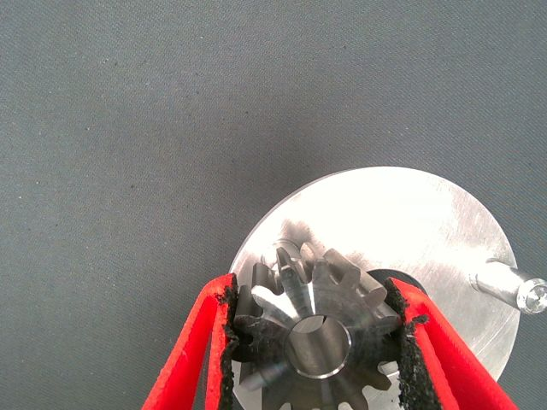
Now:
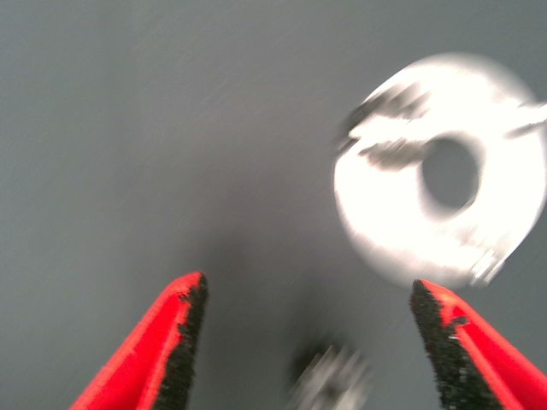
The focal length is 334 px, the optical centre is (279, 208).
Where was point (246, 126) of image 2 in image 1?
[29, 251]
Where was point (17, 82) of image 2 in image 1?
out of view
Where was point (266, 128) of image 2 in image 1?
[60, 253]
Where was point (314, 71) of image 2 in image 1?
[132, 171]
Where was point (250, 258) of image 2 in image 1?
out of view
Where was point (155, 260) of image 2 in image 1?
out of view
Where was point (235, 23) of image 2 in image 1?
[1, 101]
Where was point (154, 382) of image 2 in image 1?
on the gripper
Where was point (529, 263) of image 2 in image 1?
out of view
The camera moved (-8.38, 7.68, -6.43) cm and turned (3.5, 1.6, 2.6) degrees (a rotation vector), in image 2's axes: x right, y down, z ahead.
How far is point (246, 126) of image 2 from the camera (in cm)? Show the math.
Same point in image 1: (29, 251)
Lens distortion: small
With the camera's turn undone = (29, 251) rotated by (-3.5, -1.6, -2.6) degrees = (14, 285)
Disparity in x = 14 − 246 = -232 px
Pixels from centre = 14 − 279 = -265 px
Depth = (focal length × move right − pixels from centre × move ahead) ÷ disparity = (334 × (-8.38) − (-265) × (-6.43)) ÷ (-232) = (-2798.92 − 1703.95) ÷ (-232) = -4502.87 ÷ (-232) = 19.4 cm
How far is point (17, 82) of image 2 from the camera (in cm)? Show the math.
Same point in image 1: out of view, so can't triangulate
Depth ≈ 17.3 cm
